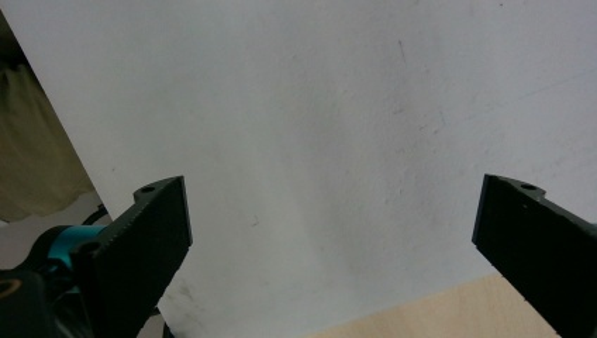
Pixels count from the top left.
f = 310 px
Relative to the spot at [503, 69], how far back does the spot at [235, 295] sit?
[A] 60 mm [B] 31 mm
[B] 31 mm
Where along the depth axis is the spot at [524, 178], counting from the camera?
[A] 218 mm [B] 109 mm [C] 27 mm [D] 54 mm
[A] 218 mm
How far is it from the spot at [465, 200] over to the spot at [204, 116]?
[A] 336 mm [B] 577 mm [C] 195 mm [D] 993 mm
[C] 195 mm
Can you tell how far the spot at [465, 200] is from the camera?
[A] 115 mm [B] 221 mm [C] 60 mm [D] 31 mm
[B] 221 mm
